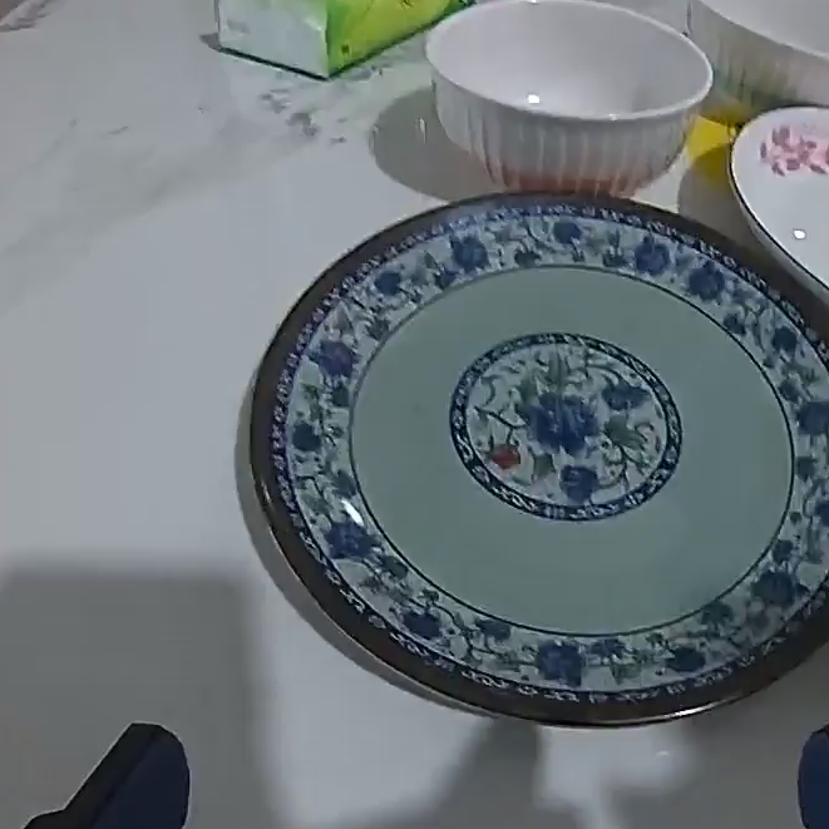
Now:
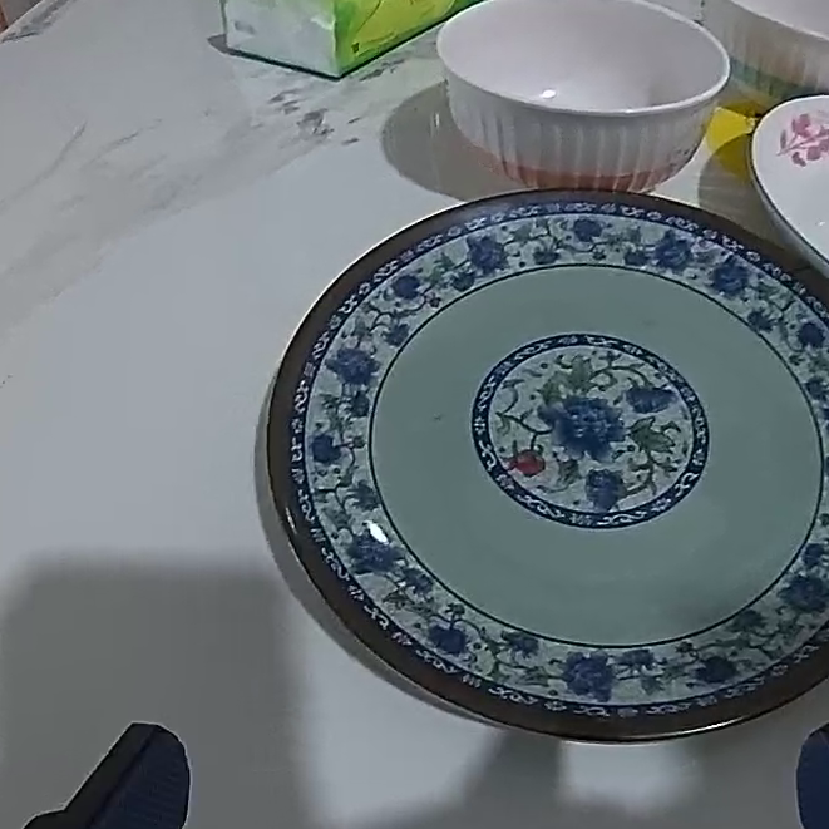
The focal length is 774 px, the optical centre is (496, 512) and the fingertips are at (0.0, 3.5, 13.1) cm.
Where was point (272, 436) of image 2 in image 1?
[254, 423]
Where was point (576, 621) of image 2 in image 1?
[548, 609]
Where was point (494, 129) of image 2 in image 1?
[480, 132]
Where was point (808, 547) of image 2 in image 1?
[777, 543]
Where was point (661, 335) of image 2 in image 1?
[637, 336]
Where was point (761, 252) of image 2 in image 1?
[738, 258]
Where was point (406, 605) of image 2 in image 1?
[382, 590]
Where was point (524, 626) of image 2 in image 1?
[498, 613]
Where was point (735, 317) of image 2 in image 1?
[710, 321]
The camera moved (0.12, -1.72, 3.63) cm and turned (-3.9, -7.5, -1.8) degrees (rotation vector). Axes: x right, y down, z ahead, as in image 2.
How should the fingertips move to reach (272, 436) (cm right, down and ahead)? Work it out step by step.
Match in image 1: (254, 423)
Lens distortion: too large to triangulate
Depth by eye ≈ 21.7 cm
Right of the camera ≈ -6.5 cm
Down from the camera ≈ -2.2 cm
Offset = (right, down, depth) - fingertips = (-6.5, -2.2, 21.7) - (0.0, 3.5, 13.1) = (-6.5, -5.7, 8.6) cm
Is that point where the fingertips would close? no
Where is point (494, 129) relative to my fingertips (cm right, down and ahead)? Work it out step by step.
Match in image 1: (480, 132)
Lens distortion: too large to triangulate
Depth by eye ≈ 25.7 cm
Right of the camera ≈ -0.1 cm
Down from the camera ≈ -13.9 cm
Offset = (right, down, depth) - fingertips = (-0.1, -13.9, 25.7) - (0.0, 3.5, 13.1) = (-0.1, -17.4, 12.6) cm
Is that point where the fingertips would close? no
